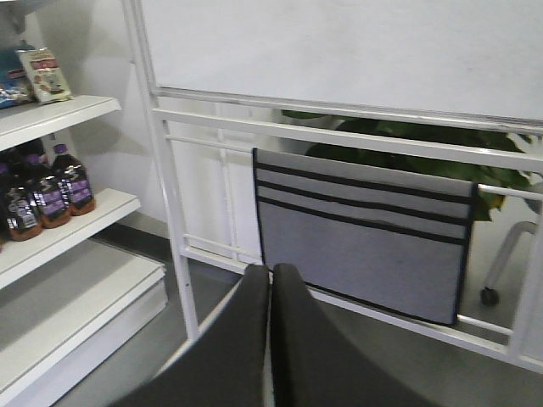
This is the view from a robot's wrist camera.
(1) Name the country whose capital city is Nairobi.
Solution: Nairobi is the capital of Kenya.
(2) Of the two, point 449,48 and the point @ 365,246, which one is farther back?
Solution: point @ 365,246
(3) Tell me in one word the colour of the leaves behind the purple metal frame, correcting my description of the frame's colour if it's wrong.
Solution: White
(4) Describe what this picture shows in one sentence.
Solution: White metal shelving stands in front of a grey panel with dark stripes and some green leaves, with dark bottles and packages on shelves to the left and a dark gripper at the bottom.
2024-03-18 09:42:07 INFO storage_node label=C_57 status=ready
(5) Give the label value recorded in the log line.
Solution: The label is C_57.
